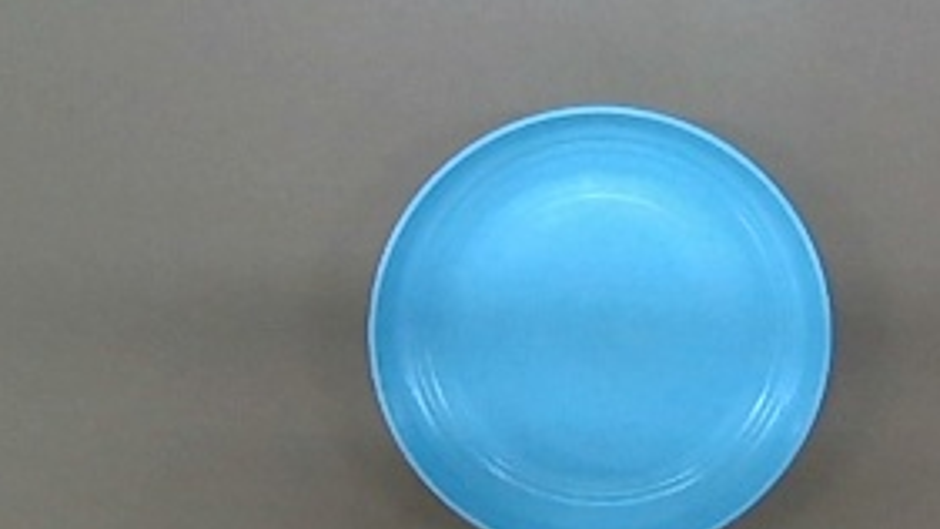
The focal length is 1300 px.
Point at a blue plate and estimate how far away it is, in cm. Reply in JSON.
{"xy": [600, 296], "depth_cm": 57.2}
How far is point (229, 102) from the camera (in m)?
0.568
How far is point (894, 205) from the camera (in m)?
0.577
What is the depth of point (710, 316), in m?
0.573
